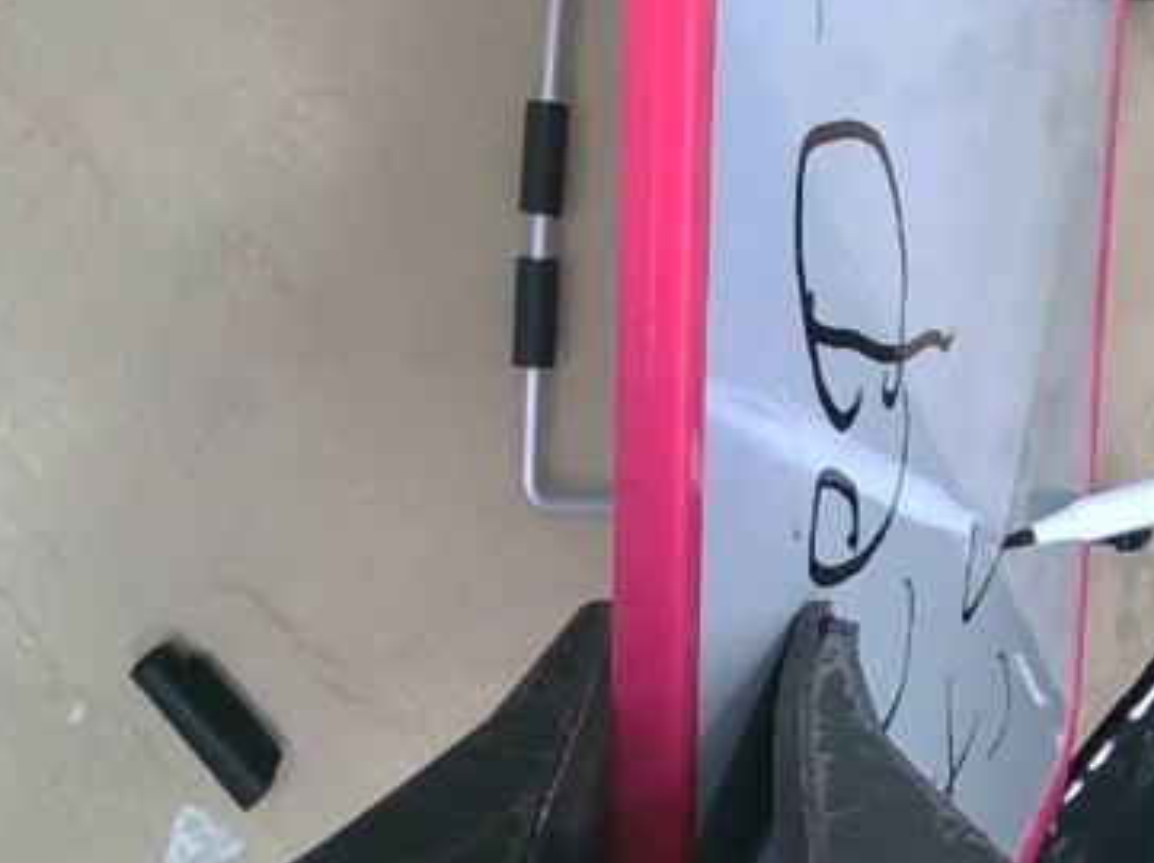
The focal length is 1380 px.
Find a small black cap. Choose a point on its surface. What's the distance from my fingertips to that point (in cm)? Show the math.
Where the fingertips would meet: at (704, 641), depth ~ 14.8 cm
Small black cap: at (202, 727), depth ~ 31.0 cm
Forward = object depth - fingertip depth = 31.0 - 14.8 = 16.2 cm
Right of the fingertips ~ -12.3 cm
Down from the fingertips ~ 4.6 cm
Distance = sqrt(forward**2 + right**2 + down**2) = sqrt(16.2**2 + (-12.3)**2 + 4.6**2) = 20.9 cm
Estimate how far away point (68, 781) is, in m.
0.307
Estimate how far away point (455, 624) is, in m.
0.332
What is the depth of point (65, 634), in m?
0.303
